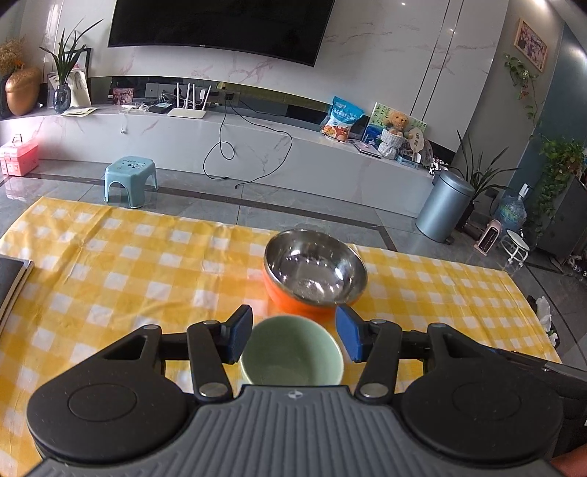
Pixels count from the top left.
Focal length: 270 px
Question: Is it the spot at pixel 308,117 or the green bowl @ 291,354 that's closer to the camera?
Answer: The green bowl @ 291,354

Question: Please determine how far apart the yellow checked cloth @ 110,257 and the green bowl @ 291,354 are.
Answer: About 0.28m

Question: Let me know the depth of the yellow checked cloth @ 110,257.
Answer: About 0.32m

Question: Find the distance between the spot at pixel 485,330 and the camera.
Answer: About 0.40m

